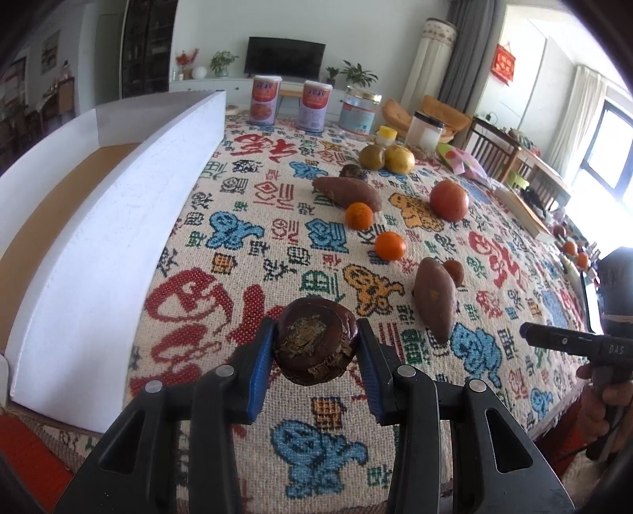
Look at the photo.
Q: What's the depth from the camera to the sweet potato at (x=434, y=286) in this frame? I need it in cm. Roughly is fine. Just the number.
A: 19
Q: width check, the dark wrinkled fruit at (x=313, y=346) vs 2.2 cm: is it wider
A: Yes
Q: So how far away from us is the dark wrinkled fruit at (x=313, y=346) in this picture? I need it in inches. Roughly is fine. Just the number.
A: 4
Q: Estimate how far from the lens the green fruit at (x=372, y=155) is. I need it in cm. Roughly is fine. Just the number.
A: 38
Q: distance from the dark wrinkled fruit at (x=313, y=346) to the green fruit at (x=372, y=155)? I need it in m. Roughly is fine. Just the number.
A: 0.37
